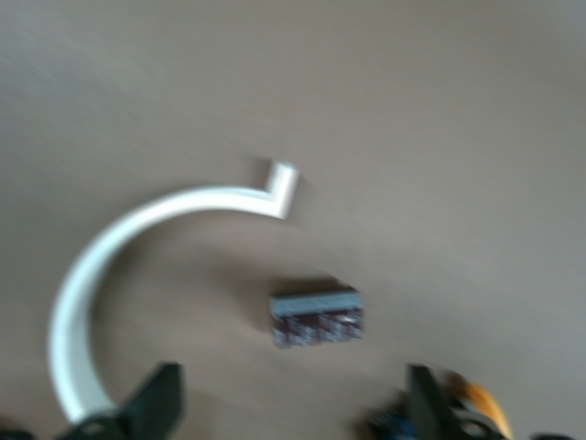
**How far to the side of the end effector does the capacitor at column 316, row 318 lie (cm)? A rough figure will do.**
Right: 1 cm

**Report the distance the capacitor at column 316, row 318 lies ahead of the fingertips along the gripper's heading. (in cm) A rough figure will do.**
Roughly 4 cm

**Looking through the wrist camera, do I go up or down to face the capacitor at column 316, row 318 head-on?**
Up

